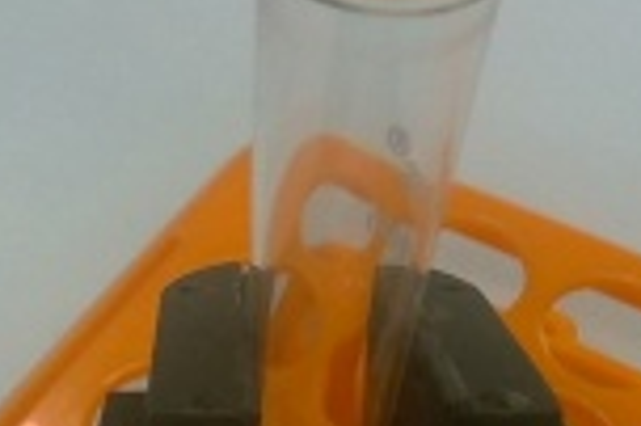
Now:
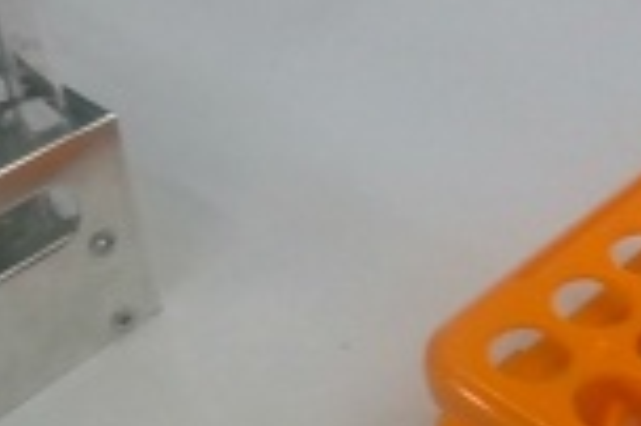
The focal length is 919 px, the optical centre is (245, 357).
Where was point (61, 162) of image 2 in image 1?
out of view
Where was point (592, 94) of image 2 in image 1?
[164, 27]
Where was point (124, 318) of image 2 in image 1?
out of view
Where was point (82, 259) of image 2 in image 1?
out of view
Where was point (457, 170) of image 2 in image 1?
out of view
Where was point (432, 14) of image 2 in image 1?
out of view
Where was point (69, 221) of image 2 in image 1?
out of view
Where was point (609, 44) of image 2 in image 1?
out of view
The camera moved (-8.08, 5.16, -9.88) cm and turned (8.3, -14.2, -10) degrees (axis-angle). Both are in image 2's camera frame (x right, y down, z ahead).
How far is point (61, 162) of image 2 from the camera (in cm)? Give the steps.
Match in image 1: out of view, so can't triangulate
Estimated depth ≈ 24.6 cm
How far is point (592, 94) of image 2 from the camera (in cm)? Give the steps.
Match in image 1: (164, 27)
Lens distortion: small
Without the rotation = (164, 27) rotated by (-8.3, 14.2, 10) degrees = (437, 178)
Shift in x = 437 − 592 = -155 px
Pixels from centre = 437 − 245 = 192 px
Depth = (focal length × move right − pixels from centre × move ahead) / shift = (919 × (-8.08) − 192 × (-9.88)) / (-155) = (-7425.52 − (-1896.96)) / (-155) = -5528.56 / (-155) = 35.7 cm
